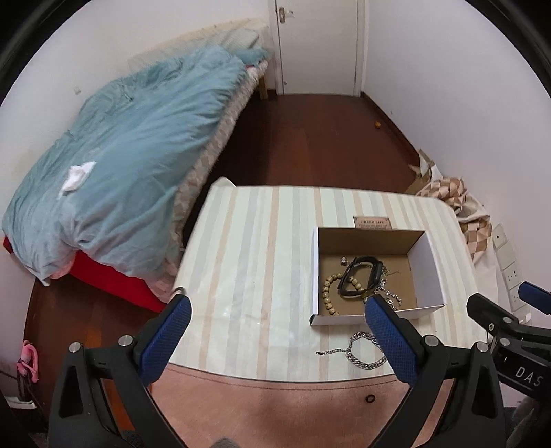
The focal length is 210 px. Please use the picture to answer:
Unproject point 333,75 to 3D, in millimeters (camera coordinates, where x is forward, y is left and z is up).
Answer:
(1727, -596, 1672)

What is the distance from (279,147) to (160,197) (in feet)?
3.63

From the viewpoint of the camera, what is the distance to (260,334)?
27.1 cm

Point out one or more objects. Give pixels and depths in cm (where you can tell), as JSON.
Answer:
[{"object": "bead bracelet", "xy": [326, 293]}, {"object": "blue duvet", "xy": [120, 165], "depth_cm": 30.3}, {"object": "heavy silver chain", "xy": [364, 351]}, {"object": "open cardboard box", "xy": [427, 272], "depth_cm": 25.0}, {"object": "black wristband", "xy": [362, 277], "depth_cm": 30.7}]

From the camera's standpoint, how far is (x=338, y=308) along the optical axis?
0.28 metres

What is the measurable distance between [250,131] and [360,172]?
0.88 metres

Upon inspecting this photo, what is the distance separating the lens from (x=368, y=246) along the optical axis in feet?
1.01

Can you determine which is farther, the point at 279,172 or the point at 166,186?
the point at 279,172

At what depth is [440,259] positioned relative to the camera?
30.6 cm

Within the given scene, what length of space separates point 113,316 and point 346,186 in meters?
1.34

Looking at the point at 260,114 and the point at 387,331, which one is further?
the point at 260,114

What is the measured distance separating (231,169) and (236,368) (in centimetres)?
114.2

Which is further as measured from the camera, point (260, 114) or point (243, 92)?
point (260, 114)

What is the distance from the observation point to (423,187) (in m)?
0.73

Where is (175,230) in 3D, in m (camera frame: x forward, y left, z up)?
(0.432, 0.226, 0.008)

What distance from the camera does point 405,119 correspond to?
1.16 m

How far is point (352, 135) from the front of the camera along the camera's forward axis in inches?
53.91

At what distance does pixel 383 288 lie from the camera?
0.29 meters
